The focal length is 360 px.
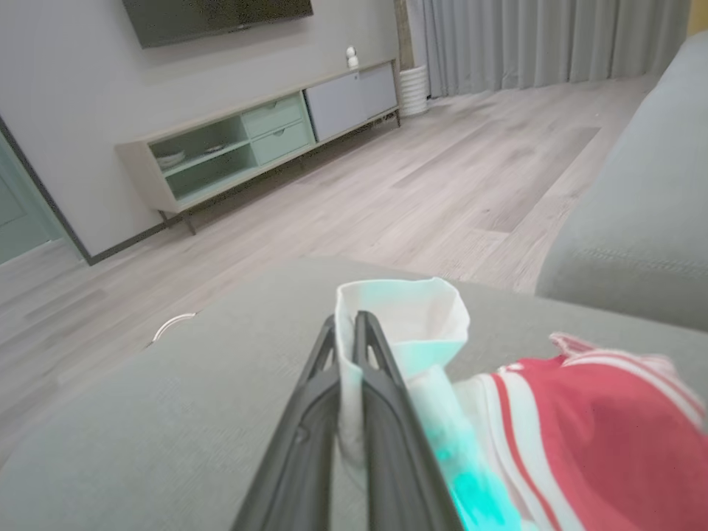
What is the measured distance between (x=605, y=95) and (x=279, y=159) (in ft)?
7.215

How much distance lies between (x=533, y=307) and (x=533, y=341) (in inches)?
2.25

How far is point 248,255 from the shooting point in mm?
1565

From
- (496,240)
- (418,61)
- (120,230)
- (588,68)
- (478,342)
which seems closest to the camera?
(478,342)

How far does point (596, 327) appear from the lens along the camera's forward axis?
31.6cm

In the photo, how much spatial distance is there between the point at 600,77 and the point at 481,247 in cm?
276.9

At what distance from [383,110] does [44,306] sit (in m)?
2.495

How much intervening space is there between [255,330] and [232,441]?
154mm

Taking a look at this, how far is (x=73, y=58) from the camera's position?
171.7 cm

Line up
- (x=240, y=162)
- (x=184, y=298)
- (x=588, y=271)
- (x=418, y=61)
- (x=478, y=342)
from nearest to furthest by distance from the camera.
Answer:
(x=478, y=342) < (x=588, y=271) < (x=184, y=298) < (x=240, y=162) < (x=418, y=61)

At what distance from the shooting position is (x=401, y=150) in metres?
2.446

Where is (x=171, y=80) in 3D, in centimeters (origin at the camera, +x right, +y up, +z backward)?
(-101.7, 103.2, -206.6)

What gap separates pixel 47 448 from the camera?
0.348 m

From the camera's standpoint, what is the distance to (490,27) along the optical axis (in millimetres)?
3319

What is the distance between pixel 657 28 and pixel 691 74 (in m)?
2.276

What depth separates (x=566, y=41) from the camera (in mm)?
3015

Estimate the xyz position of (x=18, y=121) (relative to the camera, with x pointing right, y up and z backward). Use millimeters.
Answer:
(-1509, 653, -1602)

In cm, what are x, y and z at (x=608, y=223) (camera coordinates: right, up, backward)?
(34.8, 5.8, -50.3)

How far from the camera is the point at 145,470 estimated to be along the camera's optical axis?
0.935ft

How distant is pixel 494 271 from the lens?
1.060 m

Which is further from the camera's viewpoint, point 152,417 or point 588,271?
point 588,271

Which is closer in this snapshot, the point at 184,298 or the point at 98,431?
the point at 98,431

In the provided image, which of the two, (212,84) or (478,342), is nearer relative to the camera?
(478,342)
